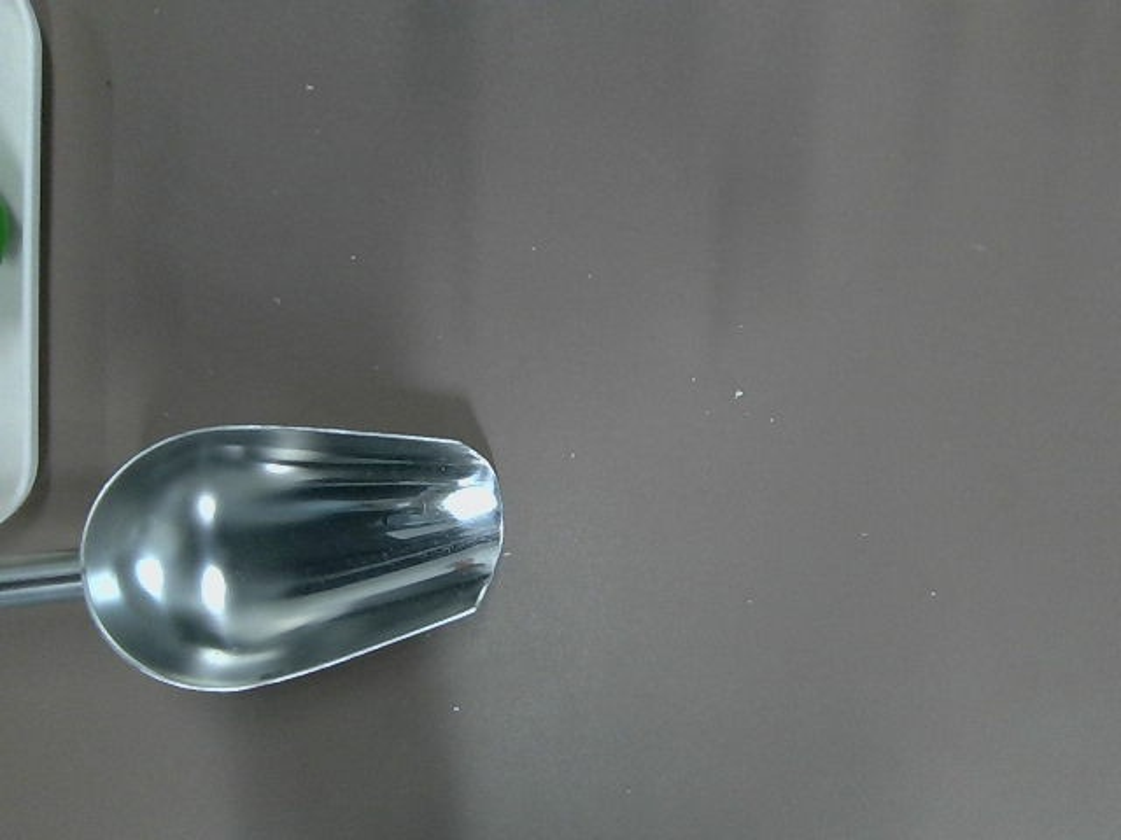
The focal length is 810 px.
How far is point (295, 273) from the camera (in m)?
0.31
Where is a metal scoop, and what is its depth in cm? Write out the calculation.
Location: (251, 555)
Edge pixels: (251, 427), (251, 686)
Size in the image = 686 - 427 = 259 px
True size ≈ 9.6 cm
Depth = focal length × true size / size in the image = 810 × 9.6 / 259 = 30.0 cm
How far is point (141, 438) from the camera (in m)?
0.32
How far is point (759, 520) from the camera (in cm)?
33.4
